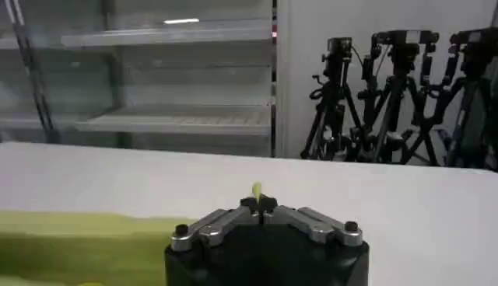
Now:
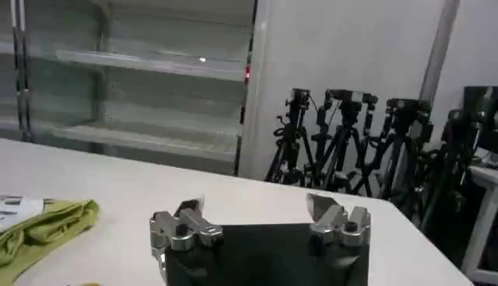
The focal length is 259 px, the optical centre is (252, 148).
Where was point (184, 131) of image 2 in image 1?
[210, 107]
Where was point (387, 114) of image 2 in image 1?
[452, 54]
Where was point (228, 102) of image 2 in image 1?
[254, 67]
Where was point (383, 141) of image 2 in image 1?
[446, 88]
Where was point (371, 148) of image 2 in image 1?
[431, 98]
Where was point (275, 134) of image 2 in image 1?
[312, 97]
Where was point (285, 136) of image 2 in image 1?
[325, 98]
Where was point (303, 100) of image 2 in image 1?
[346, 51]
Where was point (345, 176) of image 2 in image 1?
[400, 137]
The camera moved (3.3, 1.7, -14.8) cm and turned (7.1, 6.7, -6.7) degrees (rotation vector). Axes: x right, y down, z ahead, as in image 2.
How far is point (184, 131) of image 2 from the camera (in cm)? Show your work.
Match in image 1: (210, 107)
Lens distortion: small
With the camera's turn undone = (210, 107) rotated by (-7.1, -6.7, 6.7) degrees = (182, 132)
Disparity in x = 182 - 184 = -2 px, too small to triangulate
Depth by eye ~ 148.6 cm
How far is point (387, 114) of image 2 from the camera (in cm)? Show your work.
Match in image 1: (452, 54)
Lens distortion: small
With the camera's turn undone = (452, 54) rotated by (-7.1, -6.7, 6.7) degrees = (409, 114)
Disparity in x = 409 - 387 = 22 px
Pixels from centre = 409 - 252 = 157 px
Depth = (focal length * move right - pixels from centre * move ahead) / disparity = (259 * 3.3 - 157 * (-14.8)) / 22 = (854.7 - (-2323.6)) / 22 = 3178.3 / 22 = 144.5 cm
